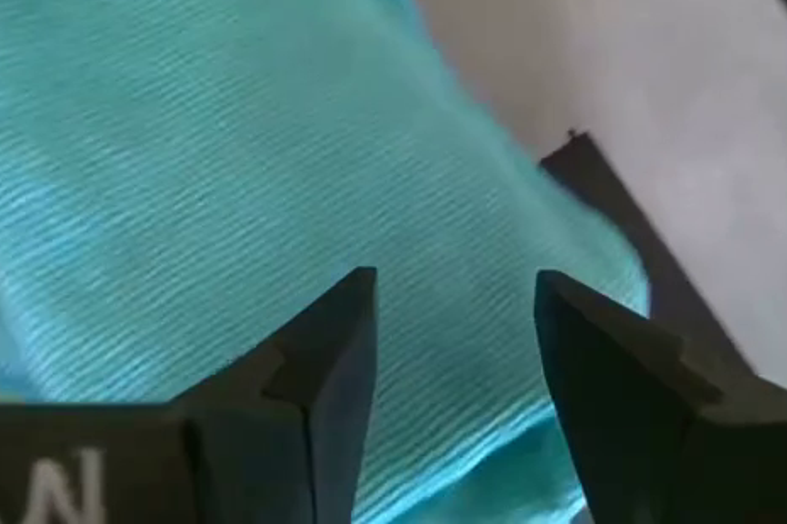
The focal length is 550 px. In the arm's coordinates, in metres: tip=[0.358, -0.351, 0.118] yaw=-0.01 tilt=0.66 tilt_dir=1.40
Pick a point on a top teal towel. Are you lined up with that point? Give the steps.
Top teal towel: at (168, 168)
Going straight down, the gripper lands at: (441, 323)
Gap right in the picture: about -0.065 m
Gap up in the picture: about 0.035 m
Picture right, in the arm's axes = (cos(yaw), sin(yaw)) = (cos(-0.01), sin(-0.01)) = (1.000, -0.010)
Picture up, in the arm's axes = (-sin(yaw), cos(yaw)) = (0.010, 1.000)
Move = gap right * picture right + gap up * picture up = -0.065 * (1.000, -0.010) + 0.035 * (0.010, 1.000) = (-0.065, 0.036) m
Goal = tip + move = (0.358, -0.351) + (-0.065, 0.036) = (0.293, -0.315) m
Distance to move = sqrt((-0.065)^2 + 0.036^2) = 0.074 m
Lined up (within 0.02 m)? 0.074 >= 0.02, so no
